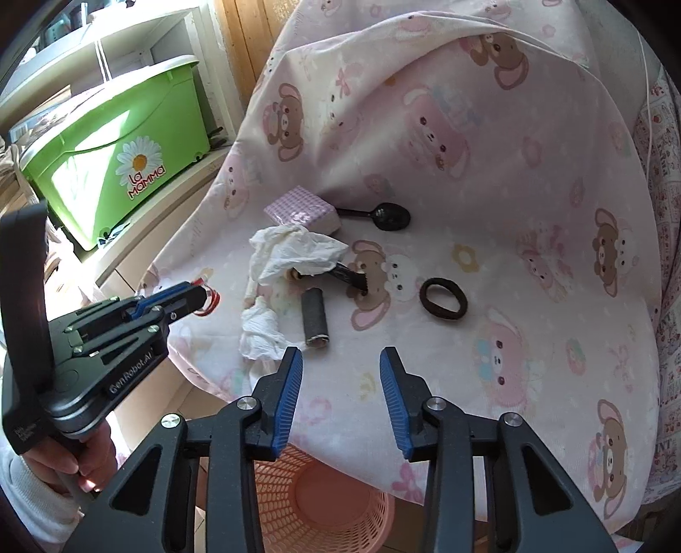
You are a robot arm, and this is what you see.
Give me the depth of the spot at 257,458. about 6.1 centimeters
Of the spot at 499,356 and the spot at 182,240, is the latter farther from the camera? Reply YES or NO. YES
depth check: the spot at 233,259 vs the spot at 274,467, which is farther the spot at 274,467
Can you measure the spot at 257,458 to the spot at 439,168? about 23.9 centimeters
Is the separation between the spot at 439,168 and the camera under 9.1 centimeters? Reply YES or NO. NO
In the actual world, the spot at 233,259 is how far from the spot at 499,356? about 26.8 centimeters
